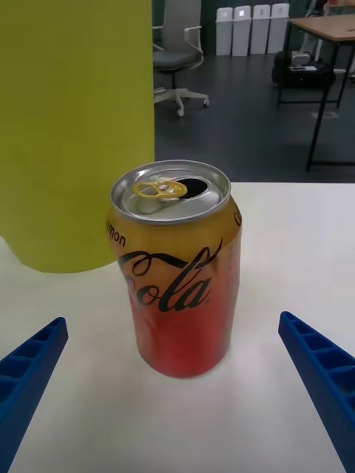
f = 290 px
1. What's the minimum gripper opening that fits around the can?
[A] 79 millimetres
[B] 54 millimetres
[B]
